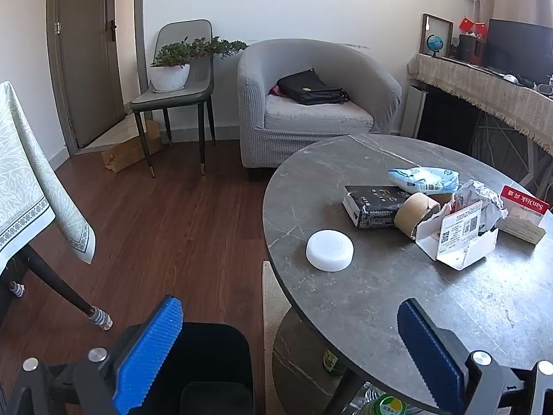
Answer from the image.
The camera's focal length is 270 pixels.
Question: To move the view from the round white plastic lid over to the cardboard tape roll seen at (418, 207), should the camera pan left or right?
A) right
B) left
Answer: A) right

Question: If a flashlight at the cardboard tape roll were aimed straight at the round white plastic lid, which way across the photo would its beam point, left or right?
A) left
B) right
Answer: A) left

